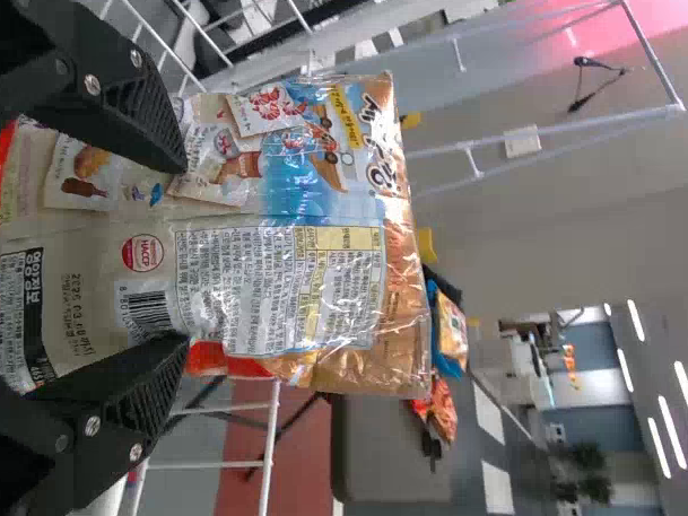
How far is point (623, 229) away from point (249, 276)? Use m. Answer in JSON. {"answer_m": 1.585}
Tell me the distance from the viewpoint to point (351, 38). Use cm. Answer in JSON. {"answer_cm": 33.5}
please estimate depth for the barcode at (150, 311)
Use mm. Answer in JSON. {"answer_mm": 151}
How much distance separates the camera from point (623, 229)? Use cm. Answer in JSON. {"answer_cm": 142.3}
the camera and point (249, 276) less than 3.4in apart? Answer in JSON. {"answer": false}
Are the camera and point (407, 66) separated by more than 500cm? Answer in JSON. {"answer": false}
